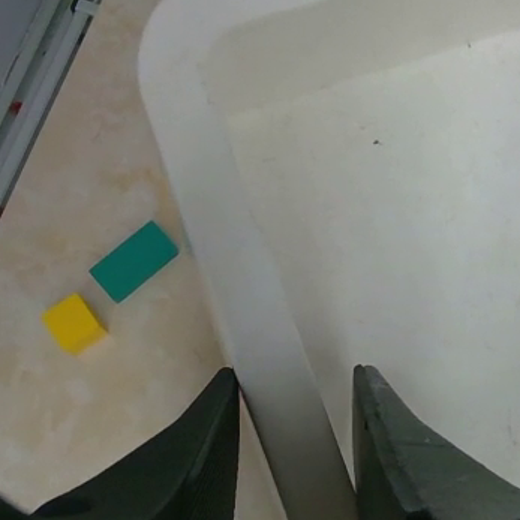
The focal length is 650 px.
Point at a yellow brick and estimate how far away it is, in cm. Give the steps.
Position in the image: (69, 319)
Edges: (58, 302), (87, 346)
Span in the image = √((87 − 58)² + (346 − 302)²) = 53 px
Physical span ≈ 3.0 cm
Depth = focal length × physical span / span in the image = 650 × 3.0 / 53 = 36.8 cm
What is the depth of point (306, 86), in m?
0.170
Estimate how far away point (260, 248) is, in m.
0.136
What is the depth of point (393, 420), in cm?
10.8
